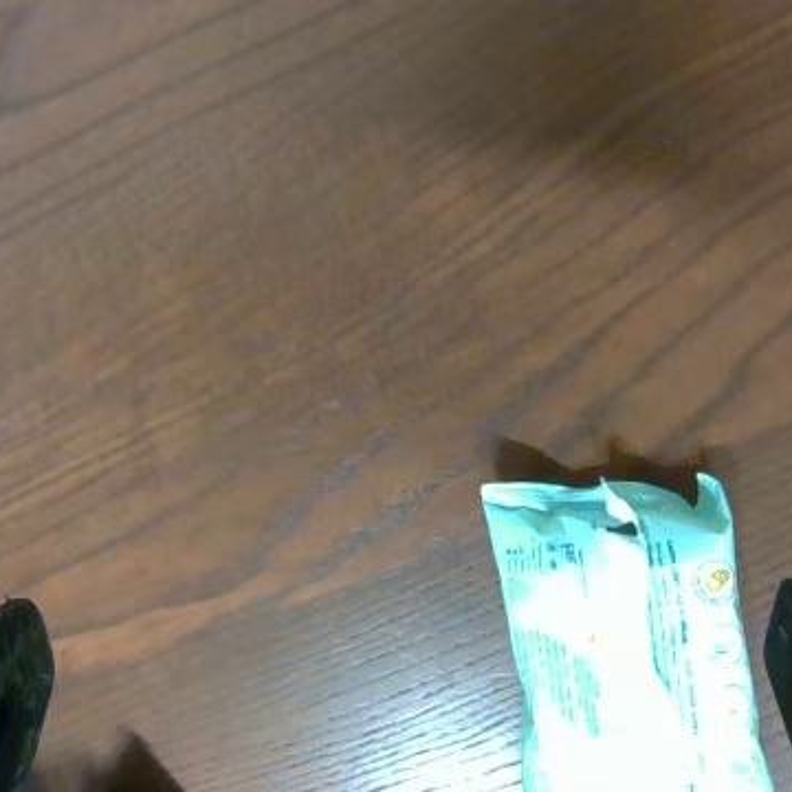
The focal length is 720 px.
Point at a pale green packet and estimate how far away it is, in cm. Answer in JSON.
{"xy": [614, 557], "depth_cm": 22.0}
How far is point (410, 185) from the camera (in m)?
0.27
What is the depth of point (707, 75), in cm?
24.0
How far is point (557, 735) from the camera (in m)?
0.23
